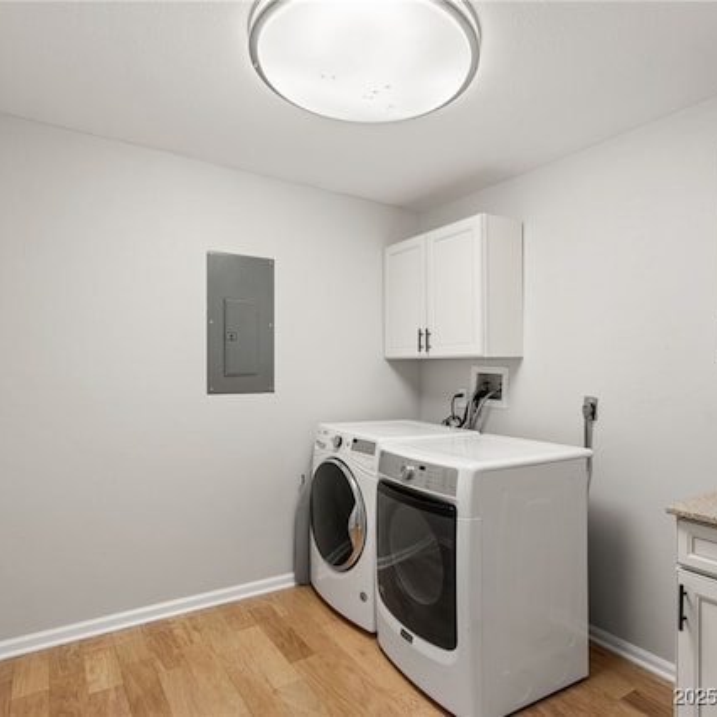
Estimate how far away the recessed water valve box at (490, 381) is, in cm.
286.7
